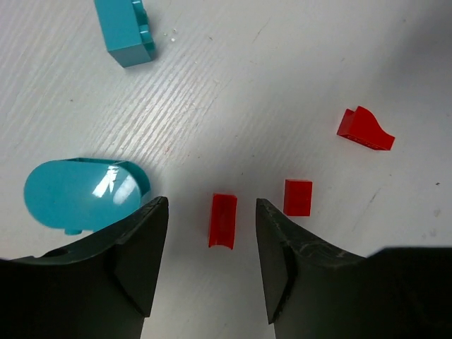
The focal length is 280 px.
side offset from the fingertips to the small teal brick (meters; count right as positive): -0.05
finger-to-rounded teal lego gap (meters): 0.07
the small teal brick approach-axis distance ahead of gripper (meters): 0.07
